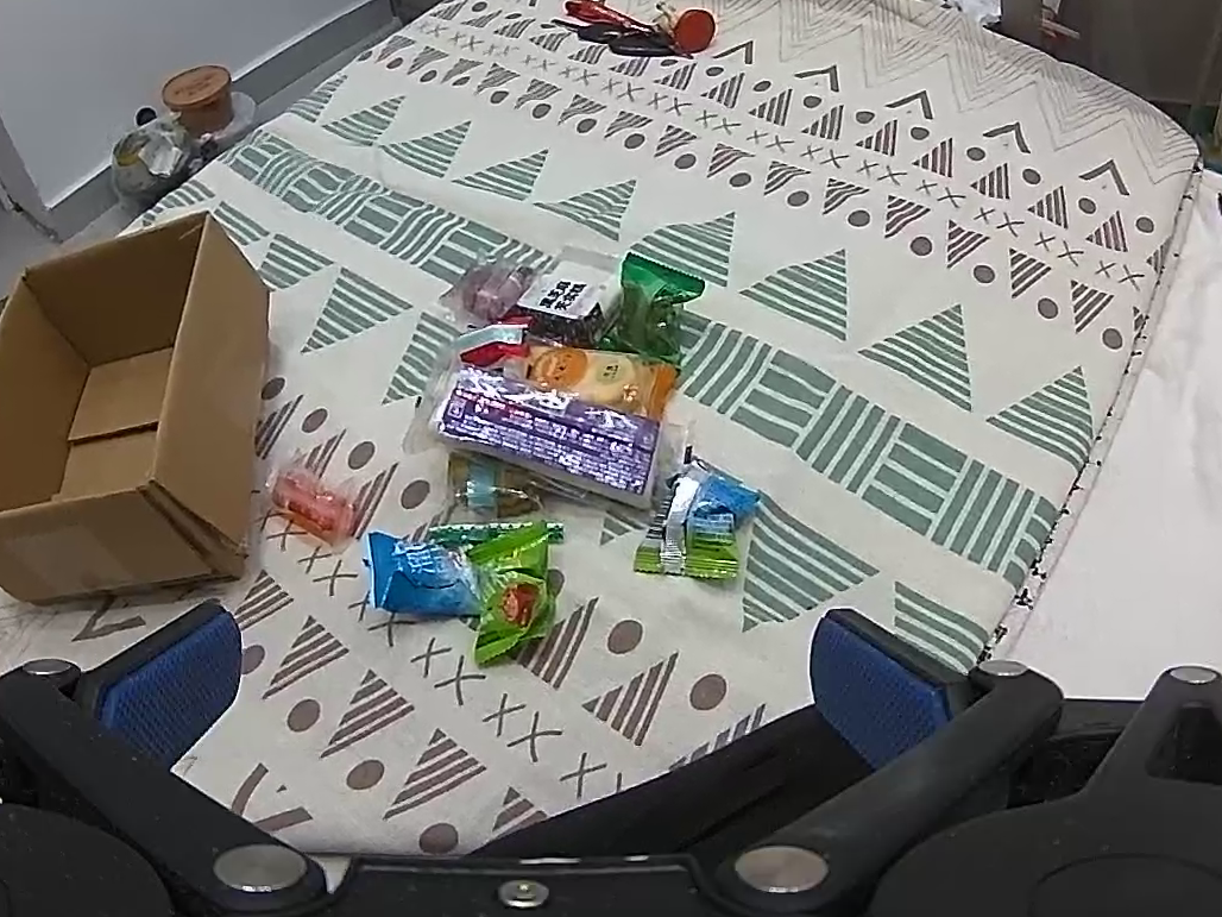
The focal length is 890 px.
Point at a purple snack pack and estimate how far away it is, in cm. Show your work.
Location: (593, 448)
Opposite edges: (443, 402), (654, 468)
Size in the image = √((654 - 443)² + (468 - 402)²) = 221 px
Physical size ≈ 10.4 cm
Depth = focal length · physical size / size in the image = 890 · 10.4 / 221 = 41.9 cm
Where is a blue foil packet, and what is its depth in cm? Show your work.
Location: (415, 578)
Opposite edges: (370, 574), (473, 574)
Size in the image = 473 - 370 = 103 px
Physical size ≈ 4.8 cm
Depth = focal length · physical size / size in the image = 890 · 4.8 / 103 = 41.5 cm
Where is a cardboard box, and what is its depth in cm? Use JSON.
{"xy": [105, 438], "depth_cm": 52.0}
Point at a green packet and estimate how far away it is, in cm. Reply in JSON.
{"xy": [647, 326], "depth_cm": 46.8}
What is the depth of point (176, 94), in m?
1.45
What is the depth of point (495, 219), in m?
0.60
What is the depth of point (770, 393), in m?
0.45
